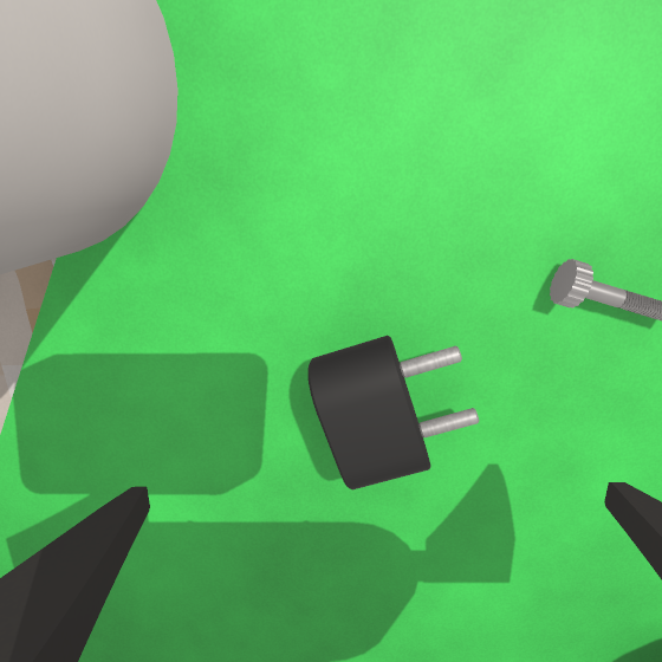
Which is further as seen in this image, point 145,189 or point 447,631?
point 447,631

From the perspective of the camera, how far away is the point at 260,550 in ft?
0.54

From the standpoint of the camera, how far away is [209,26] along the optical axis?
115 millimetres

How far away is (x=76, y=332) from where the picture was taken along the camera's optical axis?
141 millimetres

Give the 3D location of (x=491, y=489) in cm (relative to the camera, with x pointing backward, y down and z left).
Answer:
(-15.2, 5.0, -5.1)

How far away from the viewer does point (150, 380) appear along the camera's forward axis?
0.475 feet

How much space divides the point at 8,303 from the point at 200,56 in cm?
8.9

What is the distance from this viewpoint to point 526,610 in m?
0.17

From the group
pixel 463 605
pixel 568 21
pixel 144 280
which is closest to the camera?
pixel 568 21

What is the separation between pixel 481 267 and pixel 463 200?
19 millimetres

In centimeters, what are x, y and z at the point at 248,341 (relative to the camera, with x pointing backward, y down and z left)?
(-14.0, 0.3, 2.4)

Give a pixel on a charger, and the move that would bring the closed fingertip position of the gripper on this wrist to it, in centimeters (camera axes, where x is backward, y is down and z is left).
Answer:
(377,410), offset (-1.4, -1.6, -0.1)

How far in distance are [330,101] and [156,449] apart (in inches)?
4.49

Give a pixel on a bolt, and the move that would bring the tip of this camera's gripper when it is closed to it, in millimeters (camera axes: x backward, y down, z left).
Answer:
(582,285), offset (-13, -47, -52)

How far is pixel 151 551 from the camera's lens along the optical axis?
165 mm

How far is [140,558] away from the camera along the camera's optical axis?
16.6cm

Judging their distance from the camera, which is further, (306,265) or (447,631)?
(447,631)

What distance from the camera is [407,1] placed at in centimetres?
11.2

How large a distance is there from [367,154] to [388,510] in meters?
0.11
